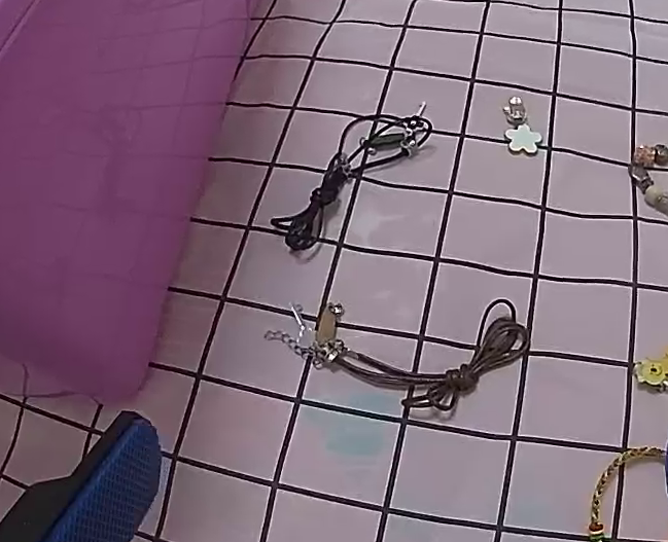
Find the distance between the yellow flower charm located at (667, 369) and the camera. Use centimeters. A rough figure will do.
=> 24 cm
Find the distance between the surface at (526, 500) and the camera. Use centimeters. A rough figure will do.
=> 23 cm
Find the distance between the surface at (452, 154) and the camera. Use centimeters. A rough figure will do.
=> 32 cm
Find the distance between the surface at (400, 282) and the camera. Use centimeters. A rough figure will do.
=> 29 cm
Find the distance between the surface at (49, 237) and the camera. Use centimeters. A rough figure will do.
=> 19 cm
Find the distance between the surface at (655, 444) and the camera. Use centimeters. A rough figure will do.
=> 23 cm
